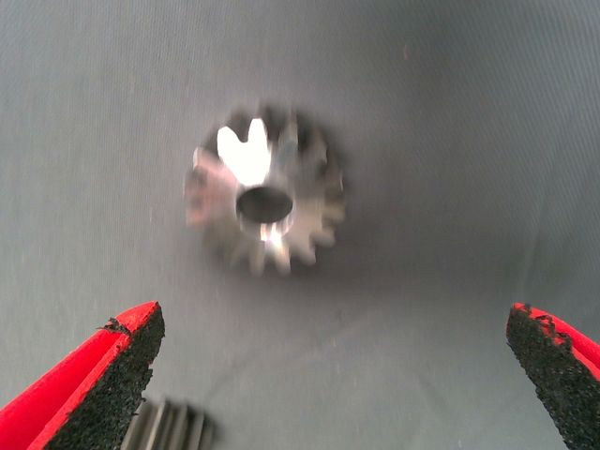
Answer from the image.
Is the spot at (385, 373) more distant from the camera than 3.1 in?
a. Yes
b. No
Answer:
a. Yes
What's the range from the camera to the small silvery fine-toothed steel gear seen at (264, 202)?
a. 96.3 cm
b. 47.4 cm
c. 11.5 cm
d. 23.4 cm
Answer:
c. 11.5 cm
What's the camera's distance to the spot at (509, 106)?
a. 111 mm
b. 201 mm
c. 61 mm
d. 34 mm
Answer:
a. 111 mm
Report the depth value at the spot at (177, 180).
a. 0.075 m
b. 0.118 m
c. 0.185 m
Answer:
b. 0.118 m
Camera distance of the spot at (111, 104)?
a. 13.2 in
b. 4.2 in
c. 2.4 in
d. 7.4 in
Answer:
b. 4.2 in
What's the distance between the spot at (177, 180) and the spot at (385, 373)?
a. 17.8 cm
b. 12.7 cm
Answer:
b. 12.7 cm
